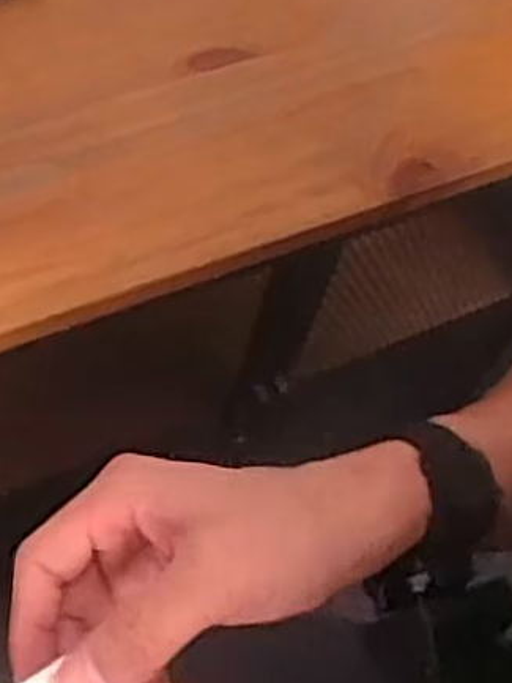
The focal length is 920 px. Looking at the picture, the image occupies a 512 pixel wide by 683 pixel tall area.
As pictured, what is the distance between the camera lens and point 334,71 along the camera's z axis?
623mm

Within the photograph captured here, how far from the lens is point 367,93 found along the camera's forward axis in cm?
61.7

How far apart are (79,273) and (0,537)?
395 mm

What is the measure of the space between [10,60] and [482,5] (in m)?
0.364

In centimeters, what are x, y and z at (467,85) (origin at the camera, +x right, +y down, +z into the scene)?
(14.5, -17.7, 63.9)

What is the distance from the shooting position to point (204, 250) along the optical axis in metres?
0.530

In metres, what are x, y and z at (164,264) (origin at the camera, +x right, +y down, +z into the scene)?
(-0.051, -0.044, 0.520)

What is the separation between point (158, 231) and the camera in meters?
0.532

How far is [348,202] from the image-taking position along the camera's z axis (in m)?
0.567

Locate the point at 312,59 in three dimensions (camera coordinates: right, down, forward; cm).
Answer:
(4.1, -19.6, 62.8)

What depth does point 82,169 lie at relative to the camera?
1.789ft

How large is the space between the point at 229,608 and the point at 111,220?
0.853ft

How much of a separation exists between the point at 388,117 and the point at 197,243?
0.555ft

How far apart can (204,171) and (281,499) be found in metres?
0.258

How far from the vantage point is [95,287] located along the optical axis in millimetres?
504

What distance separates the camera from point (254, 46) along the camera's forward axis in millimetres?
628

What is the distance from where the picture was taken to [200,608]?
0.335 meters

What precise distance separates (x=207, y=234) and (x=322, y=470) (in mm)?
193
